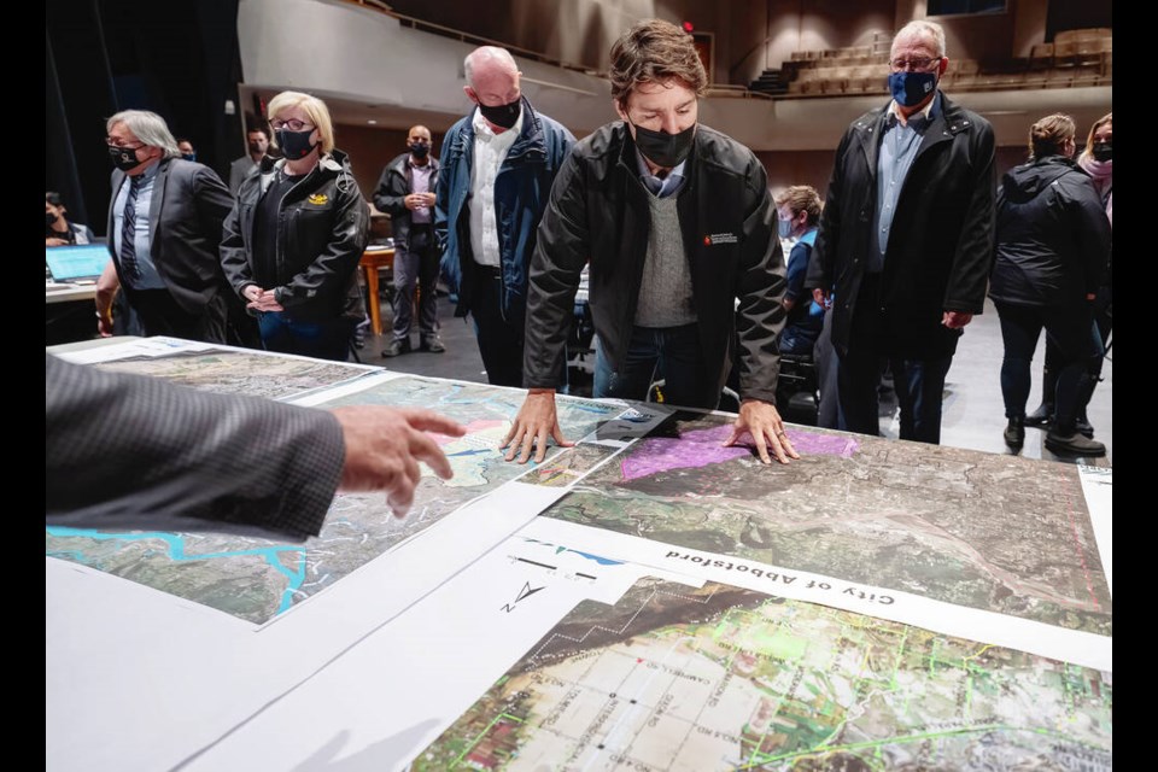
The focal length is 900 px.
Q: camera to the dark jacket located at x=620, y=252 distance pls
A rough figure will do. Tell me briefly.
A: Roughly 7 feet.
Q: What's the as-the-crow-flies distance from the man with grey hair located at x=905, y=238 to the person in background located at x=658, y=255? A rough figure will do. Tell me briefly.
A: The distance is about 3 feet.
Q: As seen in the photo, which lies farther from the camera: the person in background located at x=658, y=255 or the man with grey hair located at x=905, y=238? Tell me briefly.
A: the man with grey hair
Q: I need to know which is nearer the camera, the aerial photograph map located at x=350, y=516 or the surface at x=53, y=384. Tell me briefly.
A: Looks like the surface at x=53, y=384.
